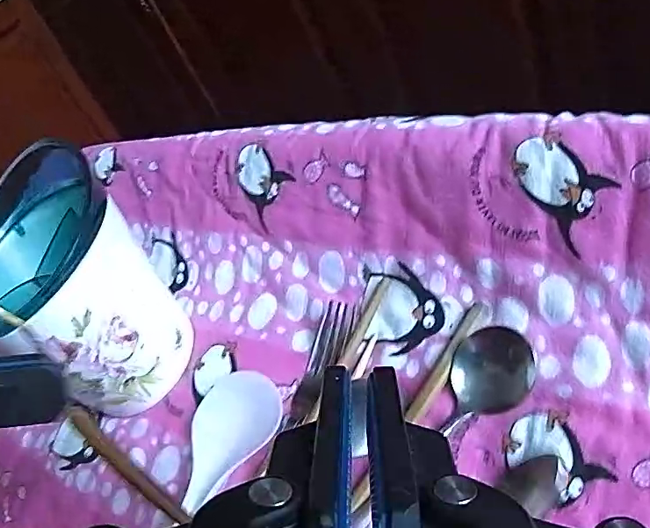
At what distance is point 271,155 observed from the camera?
35.1 cm

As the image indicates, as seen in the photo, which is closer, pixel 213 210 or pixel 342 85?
pixel 213 210

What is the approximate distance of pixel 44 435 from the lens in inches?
13.30

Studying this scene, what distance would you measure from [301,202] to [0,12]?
1.227m

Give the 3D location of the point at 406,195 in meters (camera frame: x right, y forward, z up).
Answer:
(0.045, 0.299, 0.038)

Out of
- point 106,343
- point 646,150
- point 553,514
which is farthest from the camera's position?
point 106,343

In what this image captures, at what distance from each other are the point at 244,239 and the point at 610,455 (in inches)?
10.23

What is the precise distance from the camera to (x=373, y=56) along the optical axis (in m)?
0.968

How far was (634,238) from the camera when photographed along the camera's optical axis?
0.229m

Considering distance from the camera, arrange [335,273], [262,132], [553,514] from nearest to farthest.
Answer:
[553,514], [335,273], [262,132]

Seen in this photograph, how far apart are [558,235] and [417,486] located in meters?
0.202

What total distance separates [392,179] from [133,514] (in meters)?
0.242

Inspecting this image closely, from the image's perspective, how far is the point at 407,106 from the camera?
1.038 metres

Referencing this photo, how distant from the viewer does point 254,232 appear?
0.360 metres

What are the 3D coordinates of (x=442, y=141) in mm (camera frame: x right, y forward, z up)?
(64, 288, 67)

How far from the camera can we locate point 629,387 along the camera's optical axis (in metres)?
0.210

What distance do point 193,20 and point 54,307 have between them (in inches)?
37.95

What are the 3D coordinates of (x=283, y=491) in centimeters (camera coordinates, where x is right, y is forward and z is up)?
(-0.7, 8.1, -3.6)

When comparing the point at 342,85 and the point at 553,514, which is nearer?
the point at 553,514

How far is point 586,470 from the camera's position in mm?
197

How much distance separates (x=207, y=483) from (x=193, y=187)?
0.220 meters

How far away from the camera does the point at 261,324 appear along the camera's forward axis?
1.070 ft
